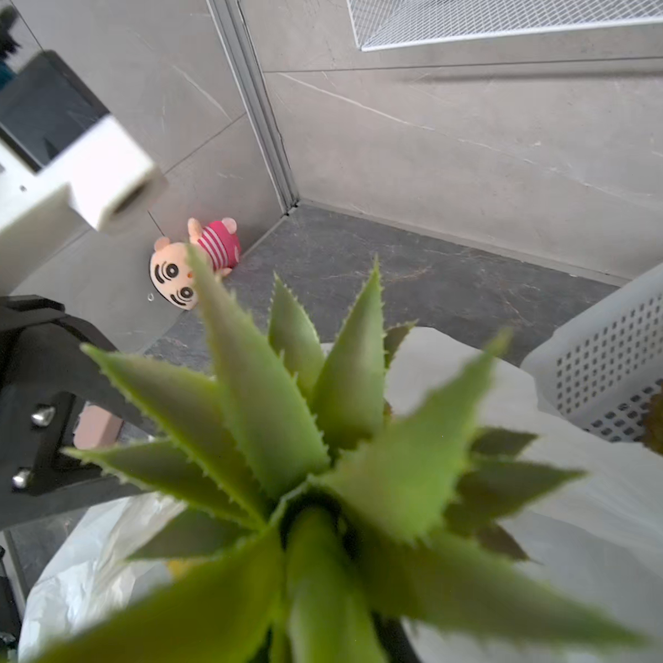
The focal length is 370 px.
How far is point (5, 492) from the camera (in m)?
0.126
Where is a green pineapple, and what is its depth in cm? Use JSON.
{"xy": [336, 528], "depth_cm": 8.1}
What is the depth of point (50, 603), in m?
0.229
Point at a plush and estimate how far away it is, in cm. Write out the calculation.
Location: (214, 240)
Endpoints: (158, 290), (233, 218)
Size in pixels = √((233 − 158)² + (290 − 218)²) = 104 px
Real size ≈ 18.7 cm
Distance from the camera = focal length × real size ÷ size in pixels = 370 × 18.7 ÷ 104 = 66.5 cm
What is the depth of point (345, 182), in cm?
70.4
